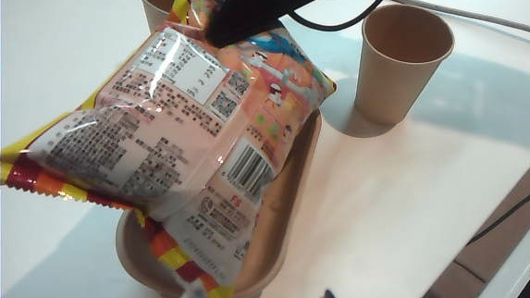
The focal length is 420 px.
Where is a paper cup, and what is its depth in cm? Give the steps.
Position in the image: (408, 41)
Edge pixels: (356, 108), (425, 11)
Span in the image = sqrt((425 - 356)**2 + (108 - 11)**2) = 119 px
Actual span ~ 10.5 cm
Depth = focal length * actual span / span in the image = 420 * 10.5 / 119 = 37.1 cm
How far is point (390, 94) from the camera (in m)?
0.362
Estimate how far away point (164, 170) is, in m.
0.198
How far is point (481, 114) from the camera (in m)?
0.424
